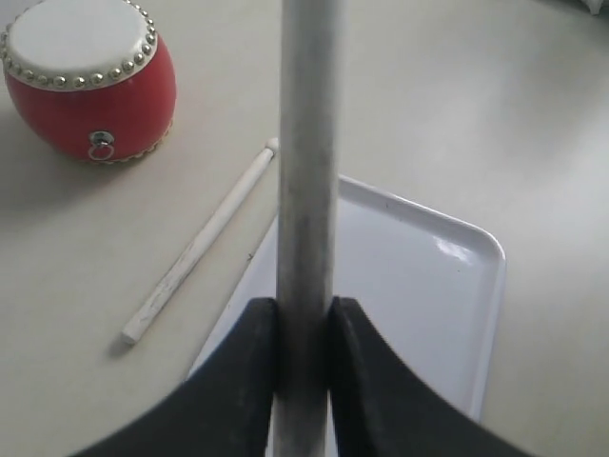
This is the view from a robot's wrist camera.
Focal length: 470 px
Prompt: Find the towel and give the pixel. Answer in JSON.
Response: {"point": null}

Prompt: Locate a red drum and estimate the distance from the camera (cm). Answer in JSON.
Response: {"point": [88, 78], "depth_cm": 36.5}

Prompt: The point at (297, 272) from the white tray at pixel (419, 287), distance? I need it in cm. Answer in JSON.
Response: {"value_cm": 31.1}

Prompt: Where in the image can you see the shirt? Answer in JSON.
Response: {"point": null}

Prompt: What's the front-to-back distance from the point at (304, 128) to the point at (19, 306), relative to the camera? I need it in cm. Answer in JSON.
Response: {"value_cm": 26.5}

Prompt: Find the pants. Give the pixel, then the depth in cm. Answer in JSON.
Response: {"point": null, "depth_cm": null}

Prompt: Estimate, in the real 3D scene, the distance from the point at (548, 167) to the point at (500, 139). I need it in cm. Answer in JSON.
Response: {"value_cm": 5.5}

